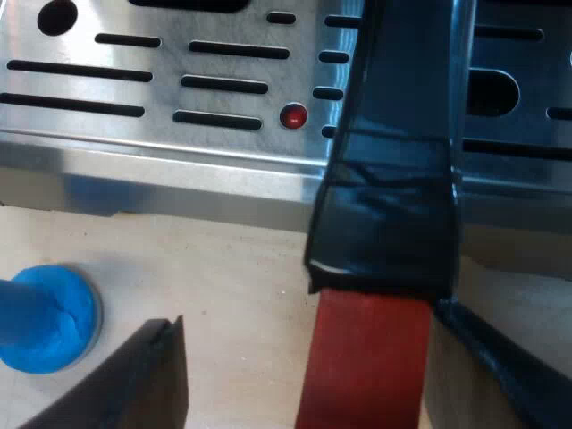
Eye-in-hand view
At what distance from the camera does the blue tamper at (45,317) appear, in cm? 23.9
At what distance from the camera does the point at (259,383) appear, in cm? 24.9
At what distance from the camera does the point at (408,107) appear, in cm? 9.8
At what distance from the camera does the point at (151,140) appear, in cm? 22.1
